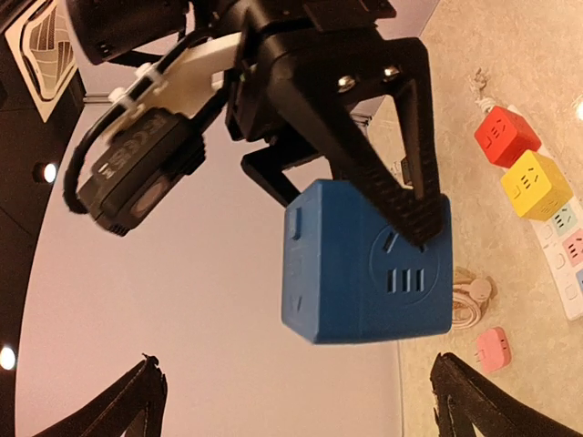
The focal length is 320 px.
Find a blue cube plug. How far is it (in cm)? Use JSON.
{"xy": [359, 286], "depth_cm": 10.9}
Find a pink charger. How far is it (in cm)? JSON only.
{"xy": [495, 357], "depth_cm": 39.0}
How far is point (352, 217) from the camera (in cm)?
11.2
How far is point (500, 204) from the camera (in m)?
0.435
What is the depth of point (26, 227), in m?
2.125
